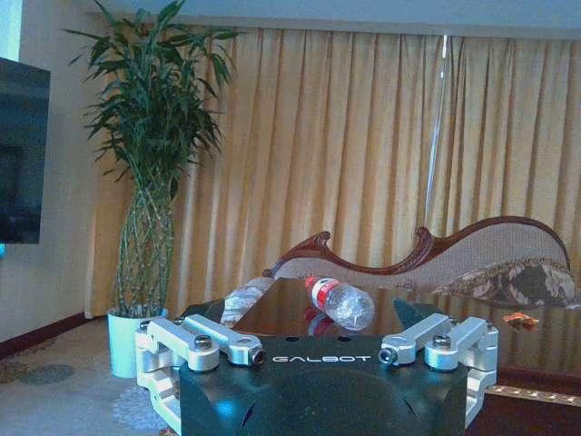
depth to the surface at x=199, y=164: 2.47 meters.
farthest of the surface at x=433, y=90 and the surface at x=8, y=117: The surface at x=433, y=90.
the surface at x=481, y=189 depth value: 2.53 meters.
